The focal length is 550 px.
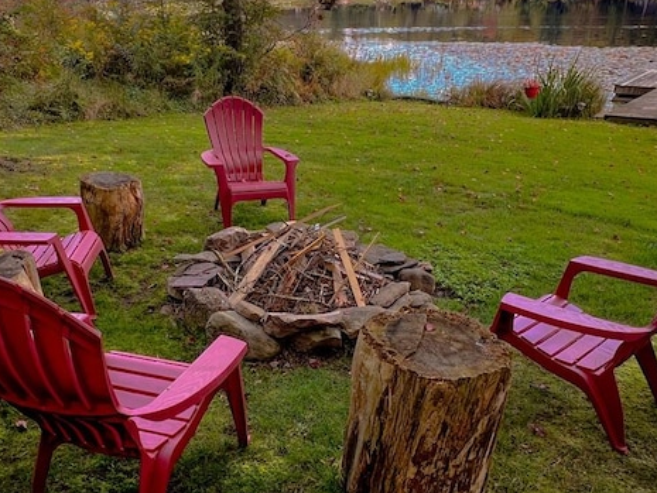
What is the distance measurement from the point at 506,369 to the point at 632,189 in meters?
4.99

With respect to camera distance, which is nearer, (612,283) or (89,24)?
(612,283)

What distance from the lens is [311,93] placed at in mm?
10225

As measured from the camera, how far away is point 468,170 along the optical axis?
6.25m

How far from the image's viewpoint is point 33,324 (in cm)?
126

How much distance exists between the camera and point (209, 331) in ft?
9.07

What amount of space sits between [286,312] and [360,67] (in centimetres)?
928

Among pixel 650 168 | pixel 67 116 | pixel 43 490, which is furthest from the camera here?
pixel 67 116

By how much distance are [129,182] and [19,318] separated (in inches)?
102

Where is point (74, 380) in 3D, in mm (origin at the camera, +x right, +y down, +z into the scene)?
(-646, 341, 1347)

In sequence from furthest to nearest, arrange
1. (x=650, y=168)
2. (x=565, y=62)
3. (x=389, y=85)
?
(x=565, y=62), (x=389, y=85), (x=650, y=168)

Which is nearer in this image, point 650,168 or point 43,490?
point 43,490

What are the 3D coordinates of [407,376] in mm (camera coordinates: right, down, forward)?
(224, 372, 1584)

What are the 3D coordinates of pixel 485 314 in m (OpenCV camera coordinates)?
(0.91, 0.40, 3.28)

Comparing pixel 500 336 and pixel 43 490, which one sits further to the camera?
pixel 500 336

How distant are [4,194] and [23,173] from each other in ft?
2.32

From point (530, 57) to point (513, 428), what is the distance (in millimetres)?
14818

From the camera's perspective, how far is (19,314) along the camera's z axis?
4.09 feet

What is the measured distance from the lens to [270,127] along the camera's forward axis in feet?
26.2

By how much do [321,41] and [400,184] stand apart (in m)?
6.31

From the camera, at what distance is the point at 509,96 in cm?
1056

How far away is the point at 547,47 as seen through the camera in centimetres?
1712

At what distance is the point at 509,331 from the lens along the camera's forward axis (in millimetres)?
2384
